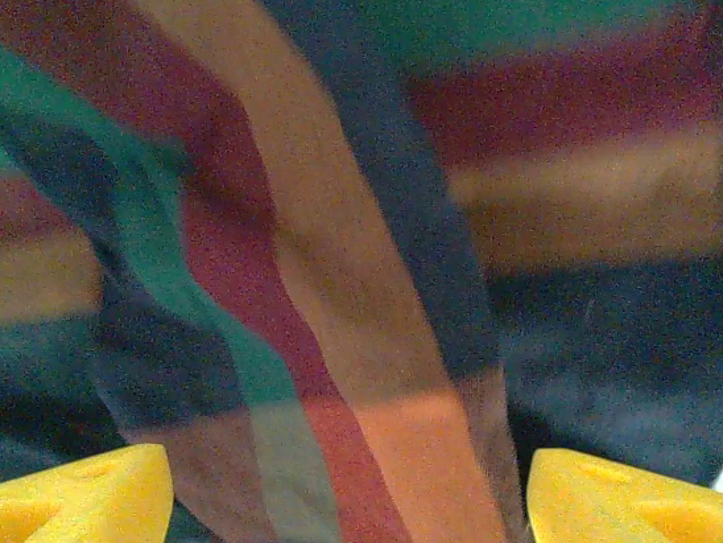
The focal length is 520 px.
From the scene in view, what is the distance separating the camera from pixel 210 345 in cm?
19.6

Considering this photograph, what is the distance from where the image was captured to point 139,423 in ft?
0.688

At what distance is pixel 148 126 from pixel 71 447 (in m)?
0.151

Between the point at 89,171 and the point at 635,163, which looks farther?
the point at 89,171

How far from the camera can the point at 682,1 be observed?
0.140m

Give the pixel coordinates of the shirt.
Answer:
[321,295]

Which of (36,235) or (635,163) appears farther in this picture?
(36,235)

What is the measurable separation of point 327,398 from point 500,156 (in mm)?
95

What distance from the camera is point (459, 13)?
15.2 cm

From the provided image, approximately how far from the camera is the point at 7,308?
0.229 m

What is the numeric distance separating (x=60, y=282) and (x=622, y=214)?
0.219 m

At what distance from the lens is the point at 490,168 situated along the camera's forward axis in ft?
0.530

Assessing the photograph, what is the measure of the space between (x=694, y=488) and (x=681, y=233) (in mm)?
99

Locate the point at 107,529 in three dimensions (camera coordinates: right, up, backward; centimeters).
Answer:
(-3.5, -3.5, -7.0)

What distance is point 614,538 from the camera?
0.213ft

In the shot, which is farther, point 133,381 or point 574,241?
point 133,381

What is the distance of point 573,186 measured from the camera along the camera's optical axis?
0.514 feet

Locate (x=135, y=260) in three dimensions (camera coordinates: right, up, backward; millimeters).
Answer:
(-85, 4, -192)
